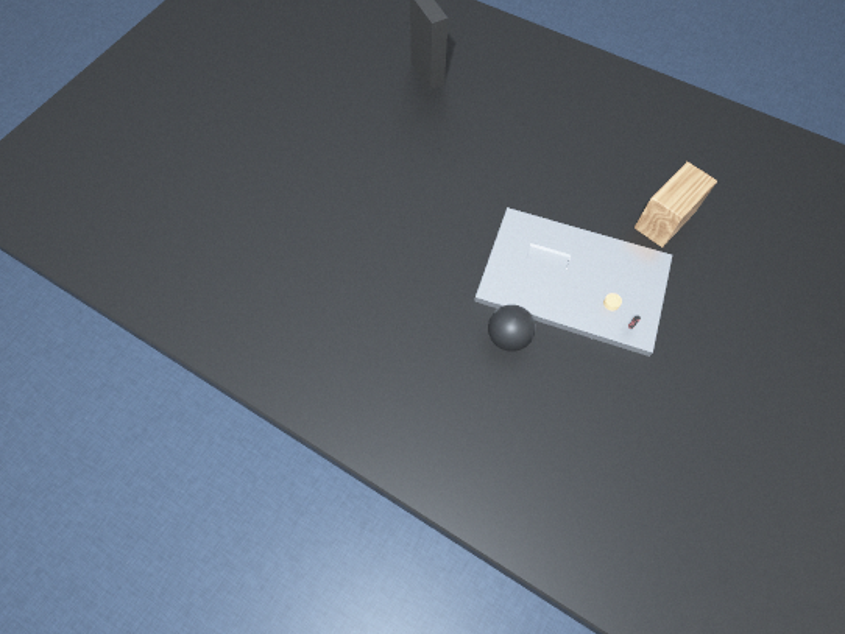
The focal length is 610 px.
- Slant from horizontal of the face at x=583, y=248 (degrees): 0
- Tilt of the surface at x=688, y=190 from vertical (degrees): 90
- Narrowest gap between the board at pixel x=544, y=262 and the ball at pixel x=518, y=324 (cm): 0.7
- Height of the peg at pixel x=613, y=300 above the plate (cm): 0.6
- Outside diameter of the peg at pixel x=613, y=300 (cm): 1.5
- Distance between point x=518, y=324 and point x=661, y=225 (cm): 18.8
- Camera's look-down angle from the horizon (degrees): 65
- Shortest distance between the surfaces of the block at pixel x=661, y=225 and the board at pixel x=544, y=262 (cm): 1.1
